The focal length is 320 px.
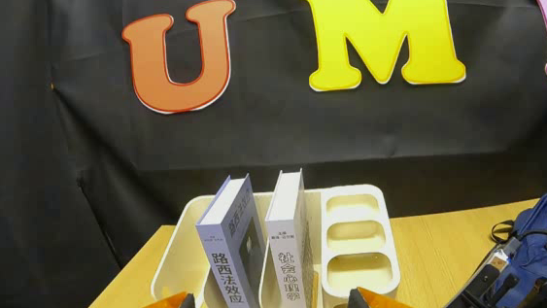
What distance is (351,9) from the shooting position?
19.88 inches

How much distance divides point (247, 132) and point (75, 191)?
0.541 metres

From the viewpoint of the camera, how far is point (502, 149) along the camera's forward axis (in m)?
0.520

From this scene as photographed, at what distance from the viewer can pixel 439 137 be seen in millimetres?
550

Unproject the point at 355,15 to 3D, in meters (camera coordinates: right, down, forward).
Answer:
(0.151, -0.296, 0.507)

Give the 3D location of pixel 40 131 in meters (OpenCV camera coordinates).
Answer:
(-0.617, -0.076, 0.641)

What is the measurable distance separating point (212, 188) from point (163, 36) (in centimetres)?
41.3

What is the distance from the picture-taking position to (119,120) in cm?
67.9

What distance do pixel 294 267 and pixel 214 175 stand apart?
0.405 metres

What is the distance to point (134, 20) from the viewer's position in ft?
1.988

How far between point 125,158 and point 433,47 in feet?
2.456

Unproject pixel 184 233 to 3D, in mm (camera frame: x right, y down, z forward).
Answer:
(-148, 148, 477)

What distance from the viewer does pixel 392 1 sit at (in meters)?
0.481

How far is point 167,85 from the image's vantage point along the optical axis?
0.633 metres

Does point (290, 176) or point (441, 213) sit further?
point (441, 213)

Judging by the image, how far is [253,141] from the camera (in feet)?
2.085

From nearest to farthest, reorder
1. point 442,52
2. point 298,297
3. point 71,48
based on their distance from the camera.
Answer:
point 298,297 < point 442,52 < point 71,48

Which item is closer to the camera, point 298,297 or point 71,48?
point 298,297

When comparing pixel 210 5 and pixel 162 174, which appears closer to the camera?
pixel 210 5

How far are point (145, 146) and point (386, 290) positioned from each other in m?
0.619

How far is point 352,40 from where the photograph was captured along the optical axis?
525mm

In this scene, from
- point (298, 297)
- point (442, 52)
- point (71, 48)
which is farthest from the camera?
point (71, 48)

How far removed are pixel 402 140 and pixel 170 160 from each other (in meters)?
0.512
